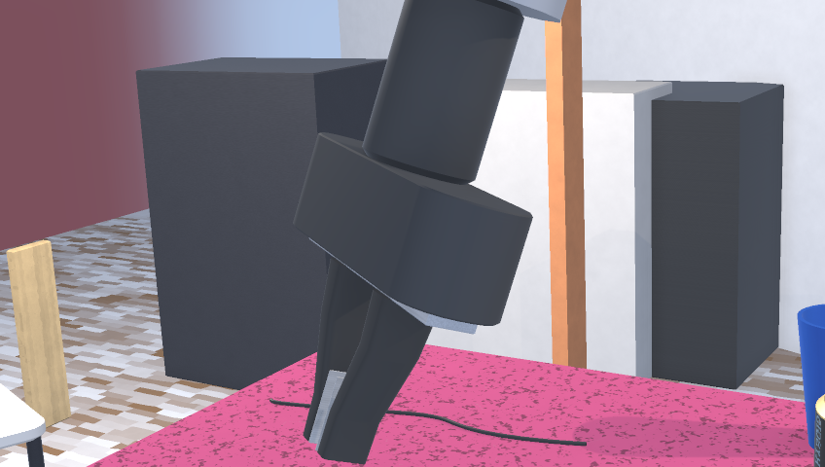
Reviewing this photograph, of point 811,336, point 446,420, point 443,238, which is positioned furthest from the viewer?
point 446,420

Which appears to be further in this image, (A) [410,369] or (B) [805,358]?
(B) [805,358]

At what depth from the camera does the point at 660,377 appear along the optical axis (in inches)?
143.57

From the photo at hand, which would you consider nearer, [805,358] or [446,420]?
[805,358]

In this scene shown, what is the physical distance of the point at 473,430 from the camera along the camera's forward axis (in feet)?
3.005

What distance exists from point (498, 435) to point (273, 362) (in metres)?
2.764

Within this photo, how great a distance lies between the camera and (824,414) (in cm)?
64.1

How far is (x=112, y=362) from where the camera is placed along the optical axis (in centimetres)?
404.1

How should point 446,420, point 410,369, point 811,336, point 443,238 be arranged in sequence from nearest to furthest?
point 443,238
point 410,369
point 811,336
point 446,420

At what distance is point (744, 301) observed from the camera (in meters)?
3.523

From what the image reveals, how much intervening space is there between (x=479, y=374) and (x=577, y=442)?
172 mm

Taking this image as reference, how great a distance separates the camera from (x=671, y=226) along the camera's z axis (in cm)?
352.2

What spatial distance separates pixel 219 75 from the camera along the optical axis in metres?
3.489

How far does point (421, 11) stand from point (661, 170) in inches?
121.35

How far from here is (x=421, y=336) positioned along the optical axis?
51.5cm

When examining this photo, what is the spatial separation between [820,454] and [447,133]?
292mm

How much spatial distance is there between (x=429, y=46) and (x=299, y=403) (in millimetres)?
537

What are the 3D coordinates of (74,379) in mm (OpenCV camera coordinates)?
(-1071, 464, 3889)

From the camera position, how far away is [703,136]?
11.198 feet

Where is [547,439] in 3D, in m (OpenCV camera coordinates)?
(0.098, 0.149, 0.889)

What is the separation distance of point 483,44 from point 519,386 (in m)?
0.547

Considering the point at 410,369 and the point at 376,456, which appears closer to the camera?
the point at 410,369

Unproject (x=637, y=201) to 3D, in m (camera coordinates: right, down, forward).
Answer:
(0.633, -0.089, 3.451)
